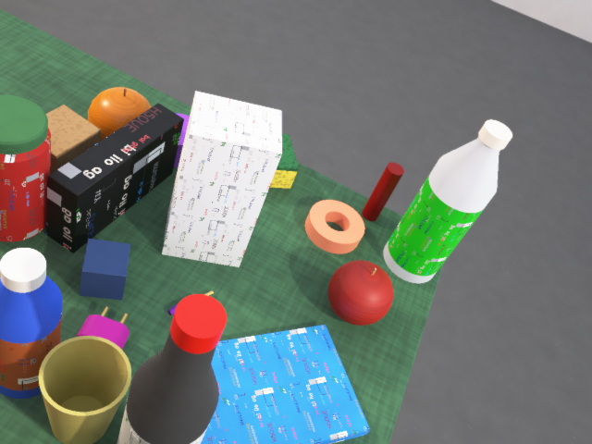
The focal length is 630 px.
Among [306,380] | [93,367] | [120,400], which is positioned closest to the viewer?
[120,400]

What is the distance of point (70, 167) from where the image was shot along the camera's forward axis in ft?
1.97

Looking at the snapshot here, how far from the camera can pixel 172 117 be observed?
693mm

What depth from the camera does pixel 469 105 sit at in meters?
2.42

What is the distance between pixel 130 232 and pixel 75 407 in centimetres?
20.6

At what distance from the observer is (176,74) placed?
2009mm

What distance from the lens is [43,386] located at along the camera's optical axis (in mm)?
463

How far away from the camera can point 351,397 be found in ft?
2.02

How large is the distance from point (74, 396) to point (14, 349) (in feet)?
0.29

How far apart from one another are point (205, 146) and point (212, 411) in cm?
24.2

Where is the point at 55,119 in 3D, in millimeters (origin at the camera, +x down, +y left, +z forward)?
(-105, 248, 650)

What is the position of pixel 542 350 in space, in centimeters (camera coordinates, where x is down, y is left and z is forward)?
(34.1, -65.7, 168.5)

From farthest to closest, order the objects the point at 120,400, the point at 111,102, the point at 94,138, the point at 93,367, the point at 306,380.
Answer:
the point at 111,102, the point at 94,138, the point at 306,380, the point at 93,367, the point at 120,400

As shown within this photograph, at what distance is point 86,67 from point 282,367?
49.5cm

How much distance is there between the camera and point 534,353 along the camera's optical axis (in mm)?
1667

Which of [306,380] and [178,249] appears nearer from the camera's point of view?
[306,380]

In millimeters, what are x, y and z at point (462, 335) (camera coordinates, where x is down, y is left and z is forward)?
(293, -432, 1636)

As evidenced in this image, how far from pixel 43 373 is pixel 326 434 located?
0.26 metres

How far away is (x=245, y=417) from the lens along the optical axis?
569 millimetres

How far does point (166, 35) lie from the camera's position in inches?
84.02

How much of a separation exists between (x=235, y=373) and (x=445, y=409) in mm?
1005

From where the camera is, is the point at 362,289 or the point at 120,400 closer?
the point at 120,400

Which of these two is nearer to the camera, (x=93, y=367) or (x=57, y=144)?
(x=93, y=367)
